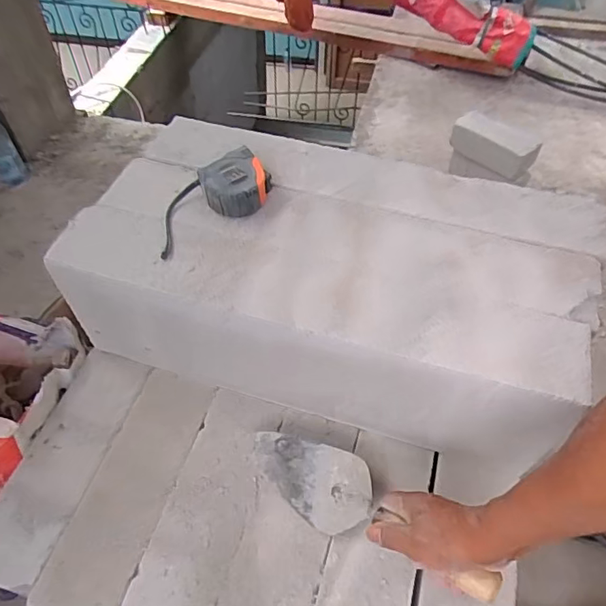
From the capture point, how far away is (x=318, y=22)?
2.093 m

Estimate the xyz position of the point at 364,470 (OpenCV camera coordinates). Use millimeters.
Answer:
(73, 197, 604)

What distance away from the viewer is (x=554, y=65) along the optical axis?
185.9 cm

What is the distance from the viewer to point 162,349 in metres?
0.666

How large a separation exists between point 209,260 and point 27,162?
50.63 inches

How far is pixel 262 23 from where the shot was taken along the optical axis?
7.104ft

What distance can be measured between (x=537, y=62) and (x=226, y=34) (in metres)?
1.530

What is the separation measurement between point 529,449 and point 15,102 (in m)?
1.575

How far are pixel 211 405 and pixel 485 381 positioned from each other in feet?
1.187

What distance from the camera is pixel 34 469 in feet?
2.084

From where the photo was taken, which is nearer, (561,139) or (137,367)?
(137,367)

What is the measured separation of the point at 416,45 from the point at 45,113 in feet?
4.424

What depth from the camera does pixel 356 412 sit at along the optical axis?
646 mm

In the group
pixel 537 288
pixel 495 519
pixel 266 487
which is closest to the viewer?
pixel 495 519

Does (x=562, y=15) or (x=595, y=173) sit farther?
(x=562, y=15)

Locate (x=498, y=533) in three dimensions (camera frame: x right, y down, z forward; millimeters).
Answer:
(162, 191, 426)

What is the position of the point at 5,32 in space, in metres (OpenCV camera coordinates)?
(-0.788, -0.717, 1.361)

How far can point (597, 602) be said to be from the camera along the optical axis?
0.916 meters

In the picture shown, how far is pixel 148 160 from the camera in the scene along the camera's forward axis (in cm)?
68.0

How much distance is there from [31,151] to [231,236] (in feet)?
4.140

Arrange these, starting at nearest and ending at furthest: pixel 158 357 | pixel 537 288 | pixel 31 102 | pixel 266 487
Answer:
pixel 537 288
pixel 266 487
pixel 158 357
pixel 31 102

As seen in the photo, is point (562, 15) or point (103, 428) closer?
point (103, 428)

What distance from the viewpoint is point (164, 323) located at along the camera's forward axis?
60.9cm
